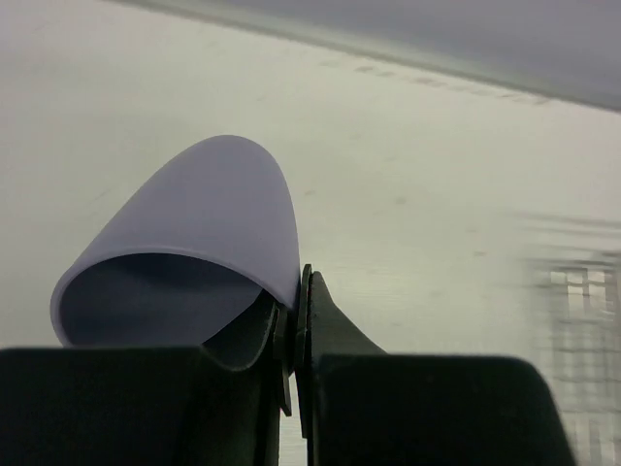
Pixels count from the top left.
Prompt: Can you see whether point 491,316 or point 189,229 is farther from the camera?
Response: Point 491,316

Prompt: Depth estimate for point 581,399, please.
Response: 41.0 cm

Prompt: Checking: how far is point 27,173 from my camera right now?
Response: 32.5 cm

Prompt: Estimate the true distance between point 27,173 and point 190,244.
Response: 30.4 cm

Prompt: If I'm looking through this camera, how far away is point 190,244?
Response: 11.6 cm

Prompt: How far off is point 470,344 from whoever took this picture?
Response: 39.1 cm

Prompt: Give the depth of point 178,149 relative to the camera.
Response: 35.3 cm

